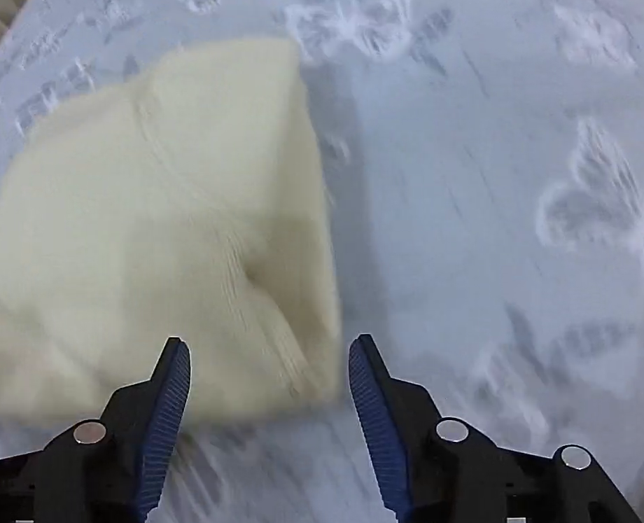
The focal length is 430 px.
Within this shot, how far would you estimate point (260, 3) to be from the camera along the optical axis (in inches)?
13.98

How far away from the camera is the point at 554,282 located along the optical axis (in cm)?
19.4

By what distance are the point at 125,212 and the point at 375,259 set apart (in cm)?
12.9

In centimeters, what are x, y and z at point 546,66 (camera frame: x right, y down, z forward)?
(15.3, -12.5, 24.0)

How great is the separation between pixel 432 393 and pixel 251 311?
0.092 m

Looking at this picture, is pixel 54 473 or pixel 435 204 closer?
pixel 54 473

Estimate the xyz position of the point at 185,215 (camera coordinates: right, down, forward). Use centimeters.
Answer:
(-6.3, -2.1, 19.3)

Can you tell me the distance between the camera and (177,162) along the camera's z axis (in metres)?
0.206

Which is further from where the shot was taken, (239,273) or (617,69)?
(617,69)

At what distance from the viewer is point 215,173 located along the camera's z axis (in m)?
0.201

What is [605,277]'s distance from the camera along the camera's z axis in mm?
186

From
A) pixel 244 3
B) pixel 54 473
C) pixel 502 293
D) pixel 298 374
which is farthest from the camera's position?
pixel 244 3

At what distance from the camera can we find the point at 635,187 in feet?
0.640

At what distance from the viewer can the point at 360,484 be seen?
0.185 metres

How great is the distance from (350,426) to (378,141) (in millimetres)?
160

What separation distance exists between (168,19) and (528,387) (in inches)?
18.27

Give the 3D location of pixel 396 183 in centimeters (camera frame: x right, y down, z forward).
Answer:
(4.2, -4.3, 23.7)

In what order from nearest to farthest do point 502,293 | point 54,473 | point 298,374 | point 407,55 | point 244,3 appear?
point 54,473 < point 298,374 < point 502,293 < point 407,55 < point 244,3

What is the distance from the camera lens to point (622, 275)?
18.3 centimetres

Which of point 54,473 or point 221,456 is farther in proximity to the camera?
point 221,456

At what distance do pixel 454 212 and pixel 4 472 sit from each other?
220 mm

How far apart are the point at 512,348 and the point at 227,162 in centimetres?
16.2

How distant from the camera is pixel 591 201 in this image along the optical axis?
201 mm
